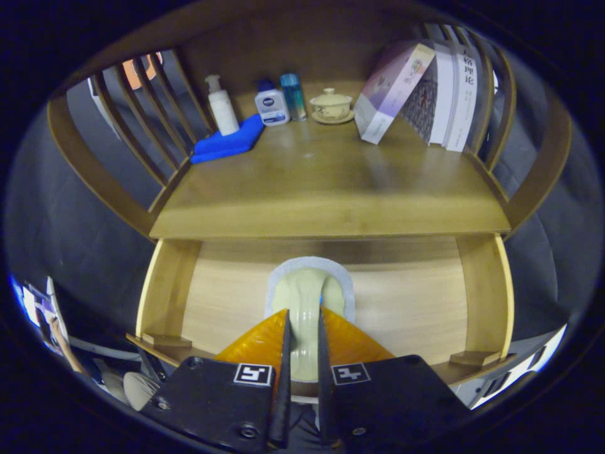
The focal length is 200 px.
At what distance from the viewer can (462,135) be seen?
0.222 meters

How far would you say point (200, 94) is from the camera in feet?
1.082

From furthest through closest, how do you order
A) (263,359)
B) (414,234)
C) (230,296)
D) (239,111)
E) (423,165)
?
(239,111) → (230,296) → (423,165) → (414,234) → (263,359)

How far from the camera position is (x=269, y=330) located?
0.105 m

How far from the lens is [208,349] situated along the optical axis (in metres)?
0.251

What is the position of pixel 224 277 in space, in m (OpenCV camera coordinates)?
(-0.136, 0.099, 0.323)

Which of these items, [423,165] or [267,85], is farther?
[267,85]

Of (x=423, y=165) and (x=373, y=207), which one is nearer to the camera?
(x=373, y=207)

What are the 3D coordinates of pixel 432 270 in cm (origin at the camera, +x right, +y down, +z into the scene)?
(20.7, 7.9, 27.0)

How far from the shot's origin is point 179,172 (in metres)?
0.330

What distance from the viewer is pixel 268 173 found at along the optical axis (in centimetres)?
29.2

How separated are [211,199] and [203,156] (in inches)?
5.78

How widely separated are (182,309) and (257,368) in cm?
32.4

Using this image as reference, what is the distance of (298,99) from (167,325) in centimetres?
55.8

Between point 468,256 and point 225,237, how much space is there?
35.8cm

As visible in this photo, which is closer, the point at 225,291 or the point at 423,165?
the point at 423,165

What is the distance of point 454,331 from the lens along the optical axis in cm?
20.4

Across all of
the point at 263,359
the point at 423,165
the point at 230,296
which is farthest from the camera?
the point at 230,296

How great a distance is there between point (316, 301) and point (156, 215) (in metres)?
0.303

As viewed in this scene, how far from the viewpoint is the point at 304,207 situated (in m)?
0.239

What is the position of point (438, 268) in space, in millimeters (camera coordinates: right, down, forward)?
(220, 76, 269)

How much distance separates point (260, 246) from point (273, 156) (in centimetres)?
17.7

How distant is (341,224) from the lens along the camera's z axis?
8.51 inches
